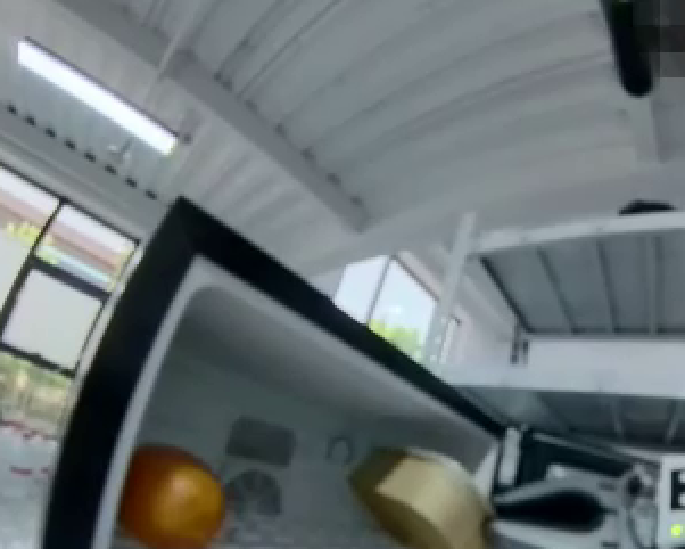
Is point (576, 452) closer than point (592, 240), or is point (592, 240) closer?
point (576, 452)

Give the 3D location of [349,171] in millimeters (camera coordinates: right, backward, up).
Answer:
(37, -2509, 716)

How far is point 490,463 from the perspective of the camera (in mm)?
334

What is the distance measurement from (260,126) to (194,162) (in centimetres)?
95.4

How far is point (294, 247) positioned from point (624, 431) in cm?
321.3

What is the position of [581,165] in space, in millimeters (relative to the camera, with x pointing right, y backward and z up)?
(1192, -1593, 654)

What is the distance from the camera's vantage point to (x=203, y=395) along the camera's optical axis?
34.4 centimetres

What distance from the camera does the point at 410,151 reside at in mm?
2165

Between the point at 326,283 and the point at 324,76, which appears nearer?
the point at 324,76

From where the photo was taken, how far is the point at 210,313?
0.208m

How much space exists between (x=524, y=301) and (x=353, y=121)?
152.5 centimetres

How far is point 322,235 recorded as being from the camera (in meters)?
3.206

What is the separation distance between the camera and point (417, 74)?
5.675ft

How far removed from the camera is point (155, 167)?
314.7 cm

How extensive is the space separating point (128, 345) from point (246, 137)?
2328mm

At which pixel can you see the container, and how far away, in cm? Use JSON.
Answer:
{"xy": [424, 500], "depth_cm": 20.2}

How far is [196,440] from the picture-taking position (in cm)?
32.8

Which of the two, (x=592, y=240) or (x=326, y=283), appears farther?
(x=326, y=283)
